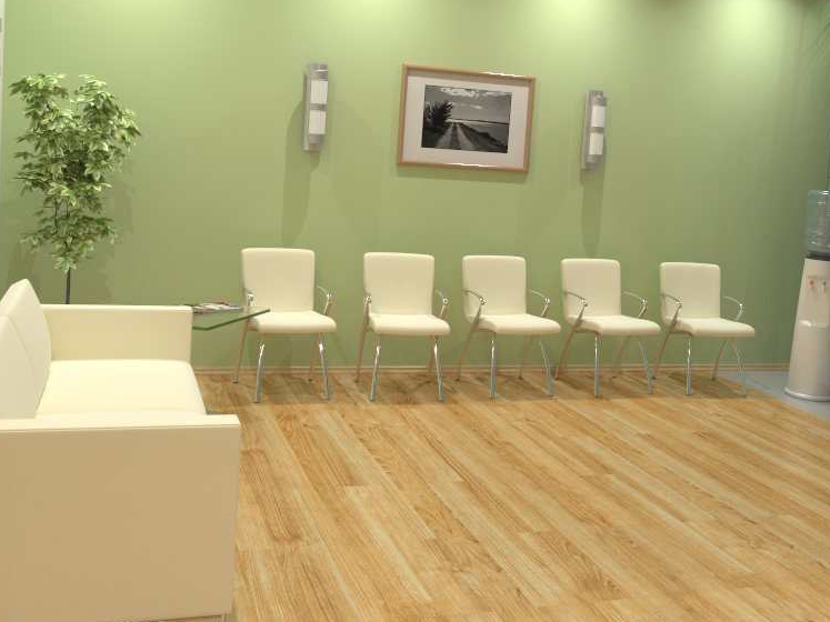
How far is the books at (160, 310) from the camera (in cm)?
535.8
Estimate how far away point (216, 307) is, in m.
5.588
